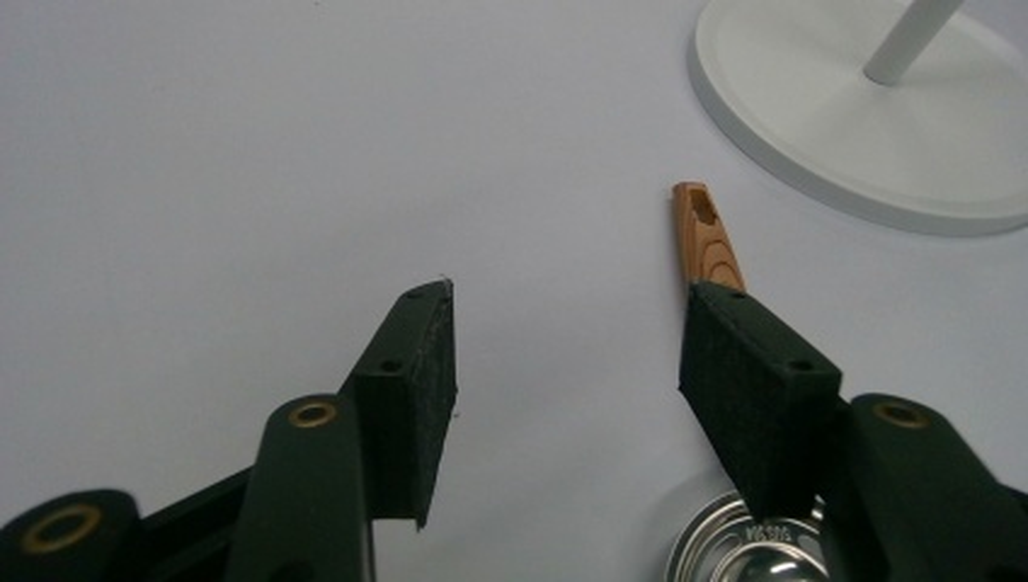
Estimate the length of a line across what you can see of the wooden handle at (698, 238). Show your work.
Real size ~ 2.0 cm
Opposite edges: (676, 243), (726, 233)
Size in the image = sqrt((726 - 676)**2 + (243 - 233)**2) = 51 px
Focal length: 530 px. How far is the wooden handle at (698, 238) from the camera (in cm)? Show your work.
Depth = focal length * real size / size in the image = 530 * 2.0 / 51 = 20.8 cm
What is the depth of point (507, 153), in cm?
24.9
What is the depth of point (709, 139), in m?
0.266
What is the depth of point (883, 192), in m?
0.240
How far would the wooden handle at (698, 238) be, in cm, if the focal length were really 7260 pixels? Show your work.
Depth = focal length * real size / size in the image = 7260 * 2.0 / 51 = 284.7 cm
